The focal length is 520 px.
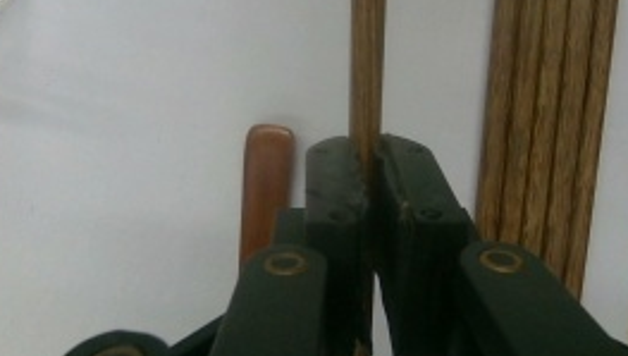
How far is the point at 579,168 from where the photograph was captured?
0.508 ft

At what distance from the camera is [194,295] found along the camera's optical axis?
173 mm

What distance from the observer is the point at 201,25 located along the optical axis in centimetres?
17.1

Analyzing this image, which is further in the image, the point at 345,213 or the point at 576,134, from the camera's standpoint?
the point at 576,134

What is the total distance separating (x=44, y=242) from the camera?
7.00 inches

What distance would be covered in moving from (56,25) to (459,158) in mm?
143

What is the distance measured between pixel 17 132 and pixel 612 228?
197mm

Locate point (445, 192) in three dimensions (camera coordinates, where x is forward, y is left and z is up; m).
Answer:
(0.082, -0.021, -0.002)

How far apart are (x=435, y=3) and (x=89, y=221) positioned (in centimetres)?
13.5

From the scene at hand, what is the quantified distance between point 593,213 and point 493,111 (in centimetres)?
4.5

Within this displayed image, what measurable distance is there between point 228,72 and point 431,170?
10.1cm

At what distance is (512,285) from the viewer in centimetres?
6.6

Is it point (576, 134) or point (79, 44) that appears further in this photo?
point (79, 44)

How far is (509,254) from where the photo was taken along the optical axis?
73mm

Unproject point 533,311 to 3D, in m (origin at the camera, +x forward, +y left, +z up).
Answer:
(0.062, -0.026, -0.016)

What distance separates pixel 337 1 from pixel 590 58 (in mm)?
80

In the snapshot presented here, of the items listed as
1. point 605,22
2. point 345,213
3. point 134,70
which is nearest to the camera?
point 345,213

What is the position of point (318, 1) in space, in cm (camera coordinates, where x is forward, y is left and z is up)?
(16.8, -0.2, 5.8)

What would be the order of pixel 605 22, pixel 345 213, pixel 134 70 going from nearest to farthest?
pixel 345 213 → pixel 605 22 → pixel 134 70

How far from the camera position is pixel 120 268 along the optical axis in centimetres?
17.5

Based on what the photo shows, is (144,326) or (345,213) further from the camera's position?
(144,326)

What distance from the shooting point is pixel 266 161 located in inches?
6.41

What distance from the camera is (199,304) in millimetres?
173
